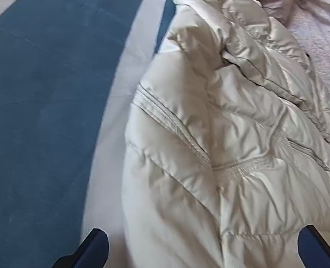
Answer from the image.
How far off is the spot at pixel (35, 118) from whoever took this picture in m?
around 0.123 meters
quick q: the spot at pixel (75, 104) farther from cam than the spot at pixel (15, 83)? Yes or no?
yes
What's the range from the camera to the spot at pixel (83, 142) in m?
around 0.136 meters
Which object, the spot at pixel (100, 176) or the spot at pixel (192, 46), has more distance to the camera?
the spot at pixel (192, 46)
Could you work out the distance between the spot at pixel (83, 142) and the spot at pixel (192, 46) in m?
around 0.110 meters
